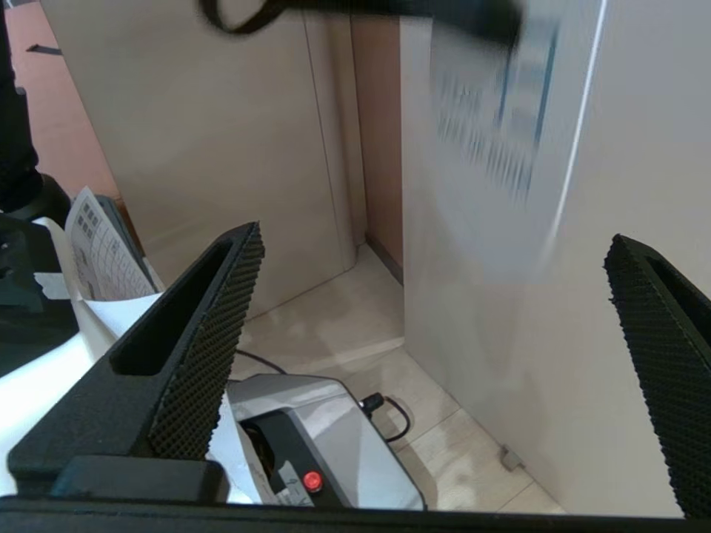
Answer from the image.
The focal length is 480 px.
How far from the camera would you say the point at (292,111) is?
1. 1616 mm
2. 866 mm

2.

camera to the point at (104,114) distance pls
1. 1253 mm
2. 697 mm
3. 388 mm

2.

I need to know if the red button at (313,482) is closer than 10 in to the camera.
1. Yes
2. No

2.

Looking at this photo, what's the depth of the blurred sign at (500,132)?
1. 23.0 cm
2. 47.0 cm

2.

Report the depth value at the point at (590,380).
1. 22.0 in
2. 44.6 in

1.

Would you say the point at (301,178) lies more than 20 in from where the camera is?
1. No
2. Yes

2.

